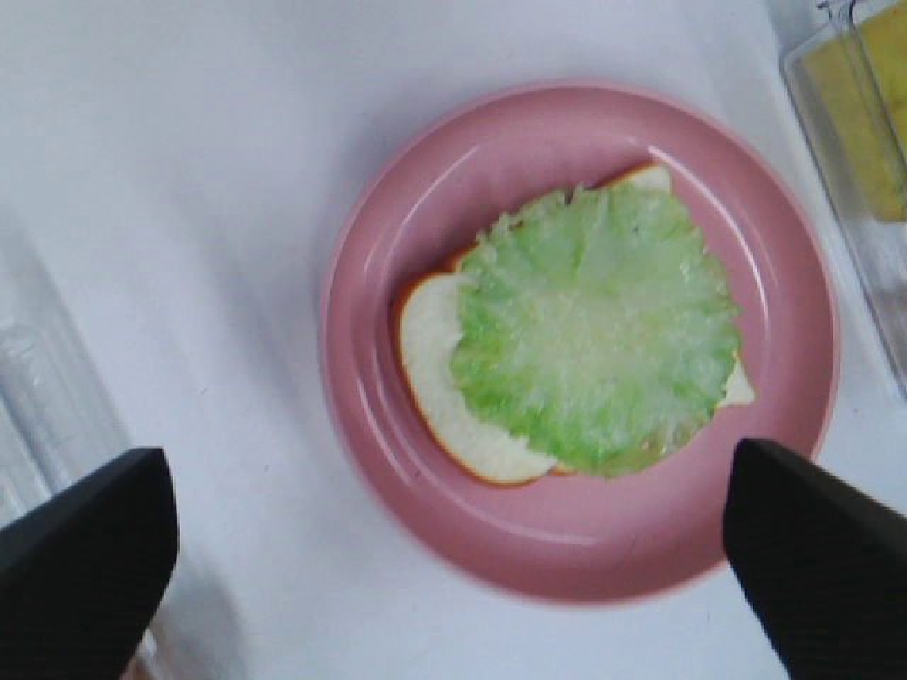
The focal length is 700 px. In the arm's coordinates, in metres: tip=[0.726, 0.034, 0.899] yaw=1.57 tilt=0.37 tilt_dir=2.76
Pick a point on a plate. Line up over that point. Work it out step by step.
Plate: pixel (577, 537)
Going straight down, the gripper lands at: (384, 379)
Offset right in the picture ≈ 0.082 m
Offset up in the picture ≈ -0.066 m
Picture right, in the arm's axes = (cos(yaw), sin(yaw)) = (cos(1.57), sin(1.57)) = (0.001, 1.000)
Picture up, in the arm's axes = (-sin(yaw), cos(yaw)) = (-1.000, 0.001)
Move = offset right · picture right + offset up · picture up = 0.082 · (0.001, 1.000) + (-0.066) · (-1.000, 0.001) = (0.066, 0.082) m
Goal = tip + move = (0.726, 0.034) + (0.066, 0.082) = (0.792, 0.116) m
Length of the move = √(0.066² + 0.082²) = 0.105 m
Lined up already (within 0.02 m)? 0.105 ≥ 0.02, so no
